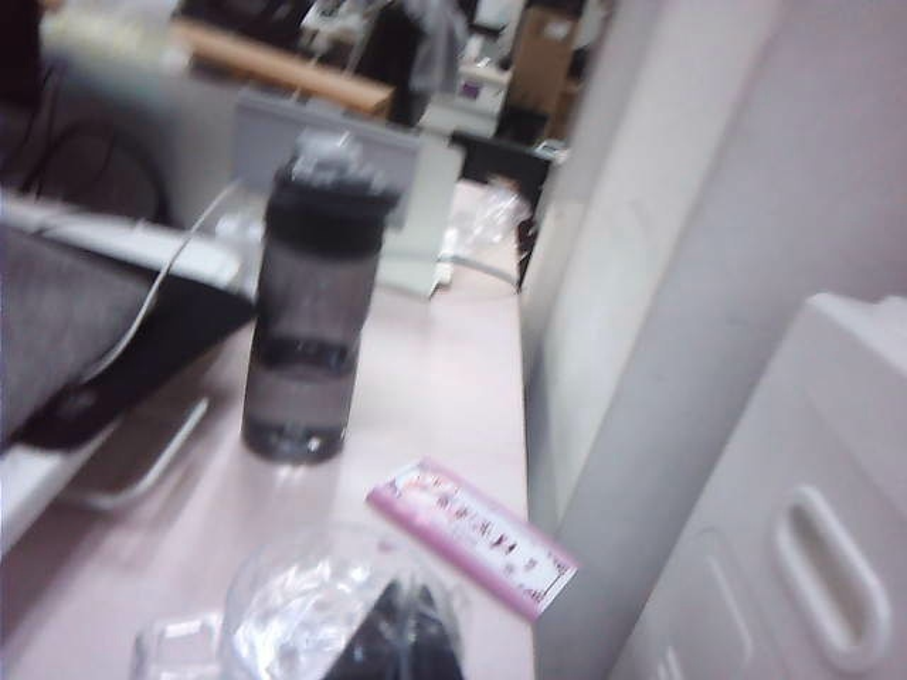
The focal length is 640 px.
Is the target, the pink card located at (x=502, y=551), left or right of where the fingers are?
right
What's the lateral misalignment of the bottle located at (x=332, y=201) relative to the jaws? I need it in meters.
left 0.064 m
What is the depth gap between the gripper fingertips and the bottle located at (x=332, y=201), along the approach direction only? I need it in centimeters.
27.1 cm
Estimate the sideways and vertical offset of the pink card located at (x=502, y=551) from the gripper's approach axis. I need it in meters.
right 0.029 m, then down 0.217 m
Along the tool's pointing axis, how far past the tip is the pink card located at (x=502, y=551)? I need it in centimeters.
21.1 cm
